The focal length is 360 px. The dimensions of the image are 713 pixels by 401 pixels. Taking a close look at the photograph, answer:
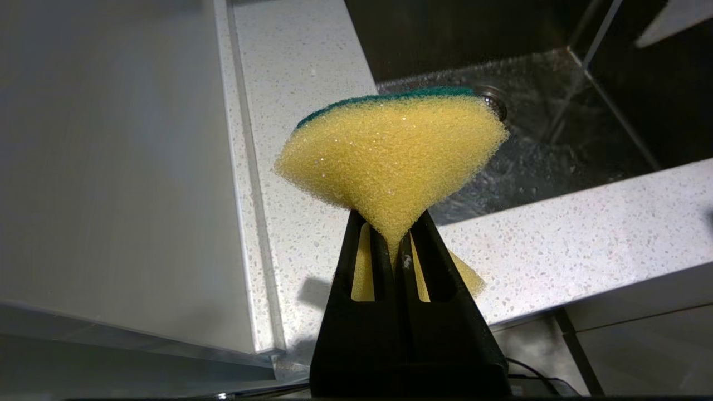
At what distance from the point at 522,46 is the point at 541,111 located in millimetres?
136

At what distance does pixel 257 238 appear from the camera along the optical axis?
0.295m

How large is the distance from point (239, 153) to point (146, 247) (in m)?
0.200

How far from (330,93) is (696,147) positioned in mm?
561

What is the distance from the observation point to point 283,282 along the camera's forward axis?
0.322m

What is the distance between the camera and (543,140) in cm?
64.6

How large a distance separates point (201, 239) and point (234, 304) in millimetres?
55

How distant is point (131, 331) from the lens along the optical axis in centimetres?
12.1

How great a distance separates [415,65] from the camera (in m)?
0.664

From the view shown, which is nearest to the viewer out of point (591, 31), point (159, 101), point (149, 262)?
point (149, 262)

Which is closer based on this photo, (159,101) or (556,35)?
(159,101)

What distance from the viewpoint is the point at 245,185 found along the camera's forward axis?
31.7 centimetres

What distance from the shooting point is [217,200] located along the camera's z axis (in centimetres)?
25.8

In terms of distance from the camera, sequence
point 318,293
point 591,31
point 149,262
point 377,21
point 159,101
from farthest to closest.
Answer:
1. point 591,31
2. point 377,21
3. point 318,293
4. point 159,101
5. point 149,262

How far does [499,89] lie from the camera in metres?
0.694

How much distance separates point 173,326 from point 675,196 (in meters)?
0.439

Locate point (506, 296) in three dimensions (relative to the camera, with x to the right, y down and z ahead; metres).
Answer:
(0.127, 0.079, 0.312)

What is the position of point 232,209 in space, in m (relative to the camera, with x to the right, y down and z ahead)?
(-0.100, 0.004, 0.288)

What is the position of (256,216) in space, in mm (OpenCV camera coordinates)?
(-88, 10, 313)

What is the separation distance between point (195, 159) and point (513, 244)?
0.274 meters

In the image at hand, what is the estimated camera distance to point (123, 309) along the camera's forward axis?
118mm

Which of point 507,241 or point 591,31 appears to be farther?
point 591,31

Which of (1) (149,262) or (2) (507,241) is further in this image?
(2) (507,241)
